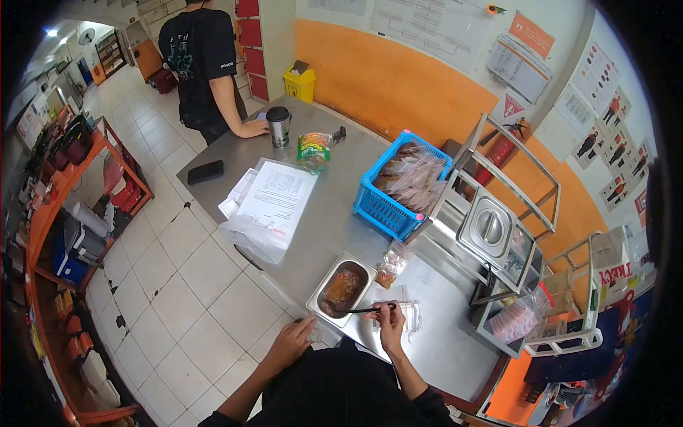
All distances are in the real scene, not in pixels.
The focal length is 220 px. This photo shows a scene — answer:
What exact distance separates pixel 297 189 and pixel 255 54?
6.320ft

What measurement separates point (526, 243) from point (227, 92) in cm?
137.8

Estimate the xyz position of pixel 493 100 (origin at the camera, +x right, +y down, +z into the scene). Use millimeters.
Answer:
(1118, -763, 1026)

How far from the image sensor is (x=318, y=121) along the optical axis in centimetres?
94.2

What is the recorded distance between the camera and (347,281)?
1.948 feet

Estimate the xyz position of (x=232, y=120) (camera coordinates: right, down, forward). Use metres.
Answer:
(-0.390, -0.372, 0.766)

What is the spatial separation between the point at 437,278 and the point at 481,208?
294 millimetres

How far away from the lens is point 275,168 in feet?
2.584

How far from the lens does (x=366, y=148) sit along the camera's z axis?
898 mm

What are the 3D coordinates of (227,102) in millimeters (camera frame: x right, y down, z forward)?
(-397, -426, 707)

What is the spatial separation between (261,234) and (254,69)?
2.151m

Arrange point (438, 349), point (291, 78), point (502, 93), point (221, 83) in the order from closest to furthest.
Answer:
1. point (438, 349)
2. point (221, 83)
3. point (502, 93)
4. point (291, 78)

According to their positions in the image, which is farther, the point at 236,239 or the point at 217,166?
the point at 217,166

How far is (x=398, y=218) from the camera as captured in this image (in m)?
0.719

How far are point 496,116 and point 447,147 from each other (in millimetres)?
463

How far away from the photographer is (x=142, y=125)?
6.492 feet

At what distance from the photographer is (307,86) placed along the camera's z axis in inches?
77.80

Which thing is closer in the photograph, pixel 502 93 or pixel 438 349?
pixel 438 349

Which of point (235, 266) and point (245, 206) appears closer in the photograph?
point (245, 206)

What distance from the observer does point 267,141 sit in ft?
2.910

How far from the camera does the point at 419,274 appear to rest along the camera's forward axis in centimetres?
64.3

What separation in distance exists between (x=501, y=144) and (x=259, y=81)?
2.415 m

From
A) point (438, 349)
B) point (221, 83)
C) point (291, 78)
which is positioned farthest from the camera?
point (291, 78)
